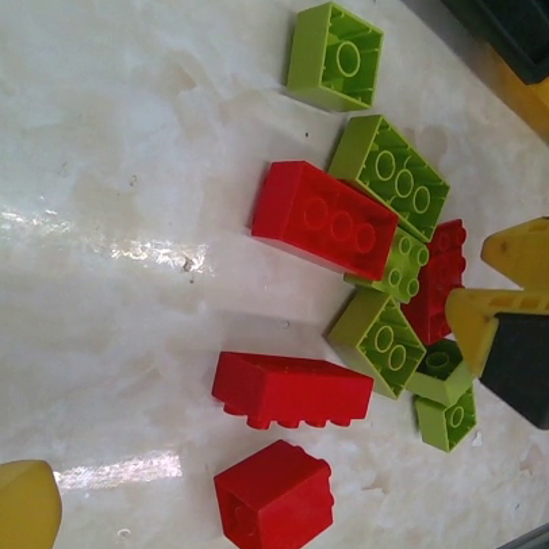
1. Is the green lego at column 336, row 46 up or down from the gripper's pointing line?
Up.
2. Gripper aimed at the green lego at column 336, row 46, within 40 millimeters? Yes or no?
No.
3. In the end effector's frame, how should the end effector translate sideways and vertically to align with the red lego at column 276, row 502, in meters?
0.013 meters left, 0.094 meters down.
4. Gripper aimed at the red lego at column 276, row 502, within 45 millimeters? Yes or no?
No.
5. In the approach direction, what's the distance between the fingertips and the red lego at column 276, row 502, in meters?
Approximately 0.085 meters.
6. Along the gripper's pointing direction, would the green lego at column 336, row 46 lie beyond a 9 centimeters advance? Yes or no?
Yes.
